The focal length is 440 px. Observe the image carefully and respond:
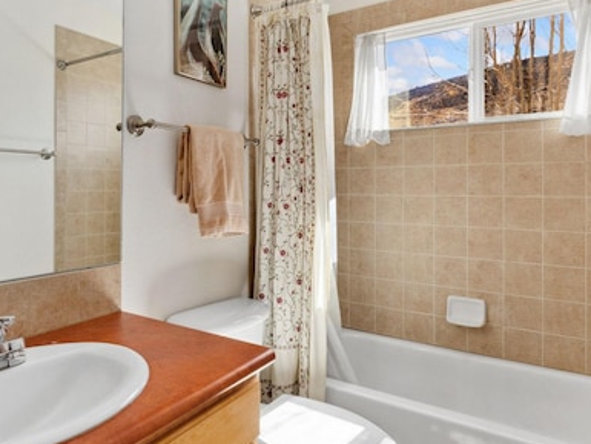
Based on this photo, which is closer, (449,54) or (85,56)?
(85,56)

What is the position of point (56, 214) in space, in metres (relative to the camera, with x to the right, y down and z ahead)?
(-0.69, -0.02, 1.20)

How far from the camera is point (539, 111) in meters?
2.34

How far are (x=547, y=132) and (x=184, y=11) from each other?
178cm

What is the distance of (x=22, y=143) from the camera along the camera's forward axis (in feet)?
3.61

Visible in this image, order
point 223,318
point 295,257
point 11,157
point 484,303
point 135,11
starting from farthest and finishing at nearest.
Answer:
1. point 484,303
2. point 295,257
3. point 223,318
4. point 135,11
5. point 11,157

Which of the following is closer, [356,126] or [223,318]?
[223,318]

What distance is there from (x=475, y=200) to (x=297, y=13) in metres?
1.32

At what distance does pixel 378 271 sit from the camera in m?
2.71

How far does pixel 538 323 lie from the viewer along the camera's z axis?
2.37 m

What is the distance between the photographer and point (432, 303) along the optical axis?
259 centimetres

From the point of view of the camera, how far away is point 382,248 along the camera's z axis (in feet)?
8.83

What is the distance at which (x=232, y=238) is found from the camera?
206 cm

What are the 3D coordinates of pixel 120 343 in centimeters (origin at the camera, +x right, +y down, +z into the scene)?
(-44, 30, 109)

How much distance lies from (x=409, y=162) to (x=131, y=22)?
169 cm

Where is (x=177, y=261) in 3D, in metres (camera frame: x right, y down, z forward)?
(-0.47, 0.15, 1.70)

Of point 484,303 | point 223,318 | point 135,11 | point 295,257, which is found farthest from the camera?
point 484,303

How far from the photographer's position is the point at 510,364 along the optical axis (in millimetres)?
2382

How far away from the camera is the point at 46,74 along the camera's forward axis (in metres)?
1.15

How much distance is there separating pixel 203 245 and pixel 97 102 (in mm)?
759

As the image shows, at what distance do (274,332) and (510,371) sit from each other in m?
1.18

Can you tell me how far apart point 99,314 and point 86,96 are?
0.67m

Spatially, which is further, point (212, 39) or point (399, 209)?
point (399, 209)
